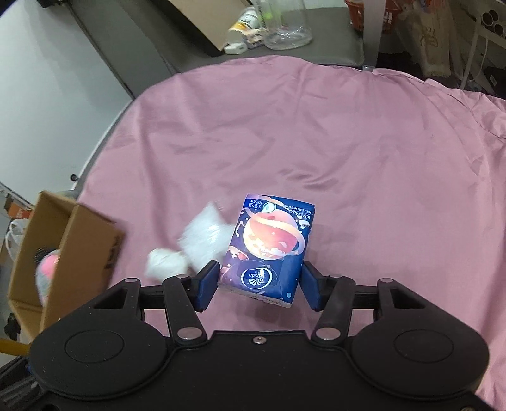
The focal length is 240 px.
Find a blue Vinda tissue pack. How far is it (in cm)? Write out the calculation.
Location: (262, 261)
Opposite edges: (231, 238), (303, 256)
Apparent size = √((303 - 231)² + (256 - 238)²) = 74 px
True size ≈ 4.3 cm
Distance = focal length · true size / apparent size = 240 · 4.3 / 74 = 13.9 cm
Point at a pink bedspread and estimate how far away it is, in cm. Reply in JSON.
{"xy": [399, 160], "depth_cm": 21.5}
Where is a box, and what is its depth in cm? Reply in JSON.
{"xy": [88, 242], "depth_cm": 22.5}
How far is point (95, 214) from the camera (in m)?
0.235
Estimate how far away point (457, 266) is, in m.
0.155
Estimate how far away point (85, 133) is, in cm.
102.8
